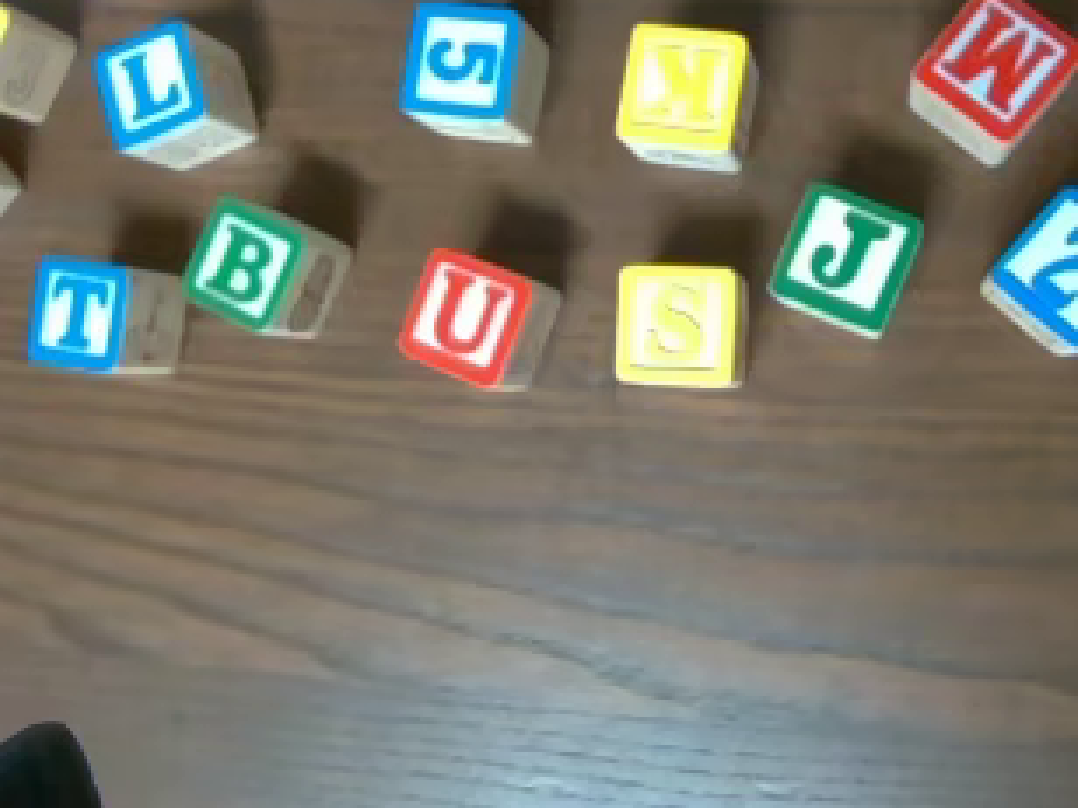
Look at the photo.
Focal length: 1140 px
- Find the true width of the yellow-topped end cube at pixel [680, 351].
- About 3.1 centimeters.
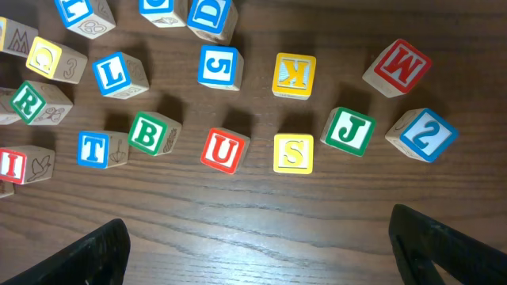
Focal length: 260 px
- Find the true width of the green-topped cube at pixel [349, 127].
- About 3.3 centimeters.
